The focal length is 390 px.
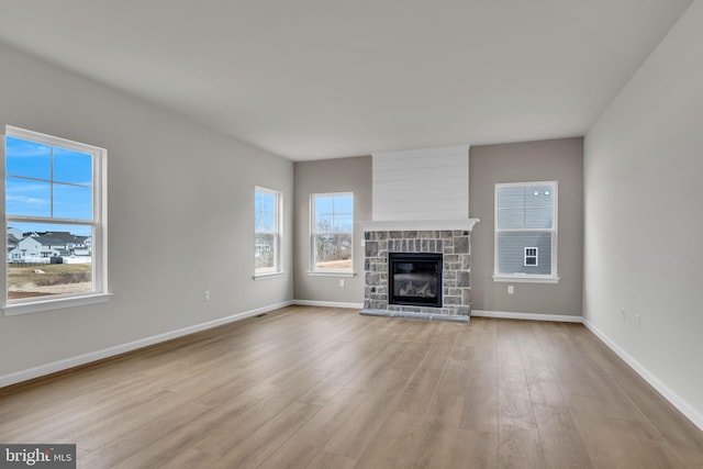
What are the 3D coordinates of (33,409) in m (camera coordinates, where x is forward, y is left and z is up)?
(2.72, 2.21, -1.21)

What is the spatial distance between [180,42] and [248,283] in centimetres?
384

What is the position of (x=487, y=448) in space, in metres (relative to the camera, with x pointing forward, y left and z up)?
(2.24, -0.78, -1.23)

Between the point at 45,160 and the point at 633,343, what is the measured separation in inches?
223

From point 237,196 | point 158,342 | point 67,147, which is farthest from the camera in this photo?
point 237,196

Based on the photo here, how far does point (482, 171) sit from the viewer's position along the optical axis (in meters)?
6.27

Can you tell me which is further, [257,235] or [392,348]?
[257,235]

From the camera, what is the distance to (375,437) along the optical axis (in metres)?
2.37

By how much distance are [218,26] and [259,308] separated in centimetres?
451

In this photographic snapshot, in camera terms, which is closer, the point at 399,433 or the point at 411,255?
the point at 399,433

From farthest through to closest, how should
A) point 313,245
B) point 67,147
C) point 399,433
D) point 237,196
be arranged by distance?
point 313,245 > point 237,196 > point 67,147 > point 399,433

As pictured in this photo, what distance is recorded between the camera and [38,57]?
3.32m

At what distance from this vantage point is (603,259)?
4676 mm

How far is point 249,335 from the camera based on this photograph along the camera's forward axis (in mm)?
4941

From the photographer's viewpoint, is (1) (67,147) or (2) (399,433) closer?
(2) (399,433)

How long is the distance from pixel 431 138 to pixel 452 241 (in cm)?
166

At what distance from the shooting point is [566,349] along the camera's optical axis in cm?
435

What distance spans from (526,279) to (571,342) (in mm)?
1463

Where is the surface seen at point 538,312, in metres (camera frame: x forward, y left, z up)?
(5.98, -2.86, -1.19)

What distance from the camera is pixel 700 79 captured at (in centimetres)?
252

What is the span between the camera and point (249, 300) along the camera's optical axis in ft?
20.2

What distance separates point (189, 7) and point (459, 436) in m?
3.26

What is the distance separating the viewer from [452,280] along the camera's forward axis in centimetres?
628
